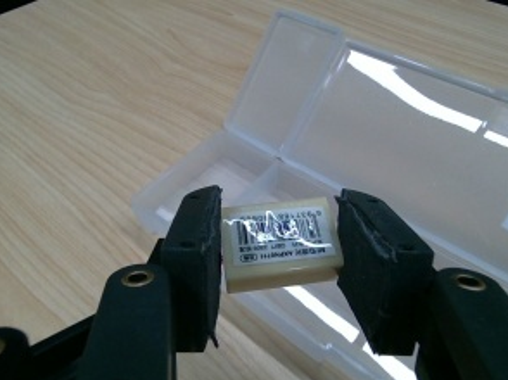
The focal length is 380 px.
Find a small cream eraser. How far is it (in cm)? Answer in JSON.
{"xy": [280, 244], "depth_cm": 9.9}
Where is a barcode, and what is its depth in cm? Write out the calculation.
Location: (254, 232)
Opposite edges: (236, 232), (319, 228)
Span in pixels = sqrt((319 - 236)^2 + (232 - 228)^2) = 83 px
Actual span ≈ 2.2 cm
Depth = focal length * actual span / span in pixels = 380 * 2.2 / 83 = 10.1 cm
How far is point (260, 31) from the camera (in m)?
0.33
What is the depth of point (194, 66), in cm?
29.9
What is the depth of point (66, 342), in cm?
6.4
